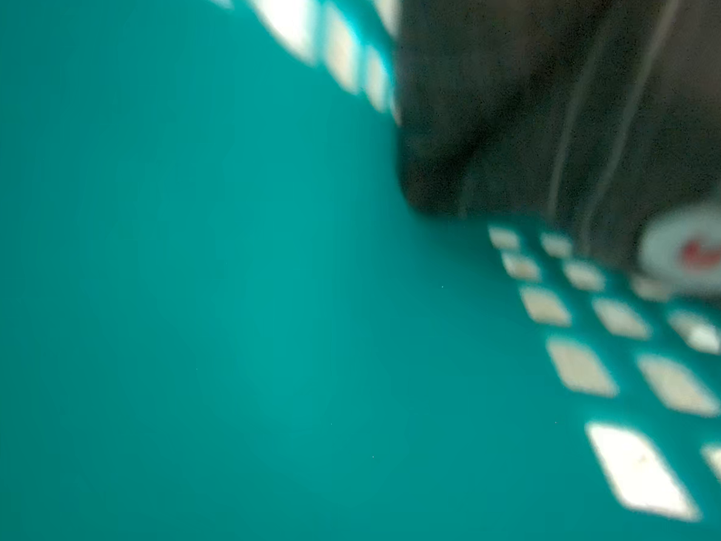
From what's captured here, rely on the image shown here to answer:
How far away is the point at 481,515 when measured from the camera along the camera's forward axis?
3.45 inches

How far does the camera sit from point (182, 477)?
3.46 inches

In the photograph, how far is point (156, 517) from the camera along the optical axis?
0.274 ft

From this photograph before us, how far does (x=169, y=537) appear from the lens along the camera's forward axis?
0.252 ft

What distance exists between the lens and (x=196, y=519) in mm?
86

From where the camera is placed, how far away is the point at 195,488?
8.8 cm

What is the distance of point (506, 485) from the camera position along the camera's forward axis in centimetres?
9.2

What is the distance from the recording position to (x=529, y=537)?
0.09m
